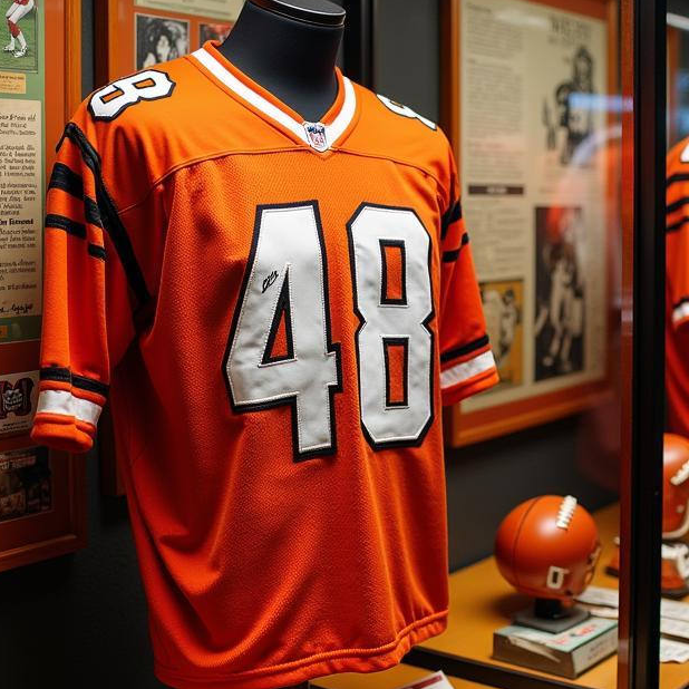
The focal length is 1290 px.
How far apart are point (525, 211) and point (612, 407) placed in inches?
23.2

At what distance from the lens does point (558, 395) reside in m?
2.62

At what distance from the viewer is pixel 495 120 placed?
2458 mm

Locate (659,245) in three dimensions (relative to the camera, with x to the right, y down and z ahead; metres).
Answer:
(0.43, -0.14, 1.77)

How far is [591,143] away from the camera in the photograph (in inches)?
105

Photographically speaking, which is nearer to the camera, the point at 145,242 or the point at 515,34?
the point at 145,242

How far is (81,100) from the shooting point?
1660 mm

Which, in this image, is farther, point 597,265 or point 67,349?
point 597,265

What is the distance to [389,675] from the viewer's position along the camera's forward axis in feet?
6.56

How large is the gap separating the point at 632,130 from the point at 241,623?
845 mm

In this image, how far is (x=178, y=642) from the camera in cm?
146

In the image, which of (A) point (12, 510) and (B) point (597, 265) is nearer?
(A) point (12, 510)

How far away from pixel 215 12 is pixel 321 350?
0.63m

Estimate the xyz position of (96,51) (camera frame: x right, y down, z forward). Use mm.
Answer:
(-323, -381, 1706)

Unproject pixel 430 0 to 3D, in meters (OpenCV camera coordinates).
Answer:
(0.15, -0.61, 2.32)

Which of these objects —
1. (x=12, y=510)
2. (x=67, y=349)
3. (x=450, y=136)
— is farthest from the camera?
(x=450, y=136)

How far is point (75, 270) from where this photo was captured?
139cm

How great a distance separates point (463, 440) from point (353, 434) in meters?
0.94

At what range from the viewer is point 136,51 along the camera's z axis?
5.73 ft

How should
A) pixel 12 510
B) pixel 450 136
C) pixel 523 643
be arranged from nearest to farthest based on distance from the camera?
pixel 12 510, pixel 523 643, pixel 450 136

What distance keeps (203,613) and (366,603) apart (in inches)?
7.7

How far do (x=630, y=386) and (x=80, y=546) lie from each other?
0.77 metres

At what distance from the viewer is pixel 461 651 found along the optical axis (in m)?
2.05
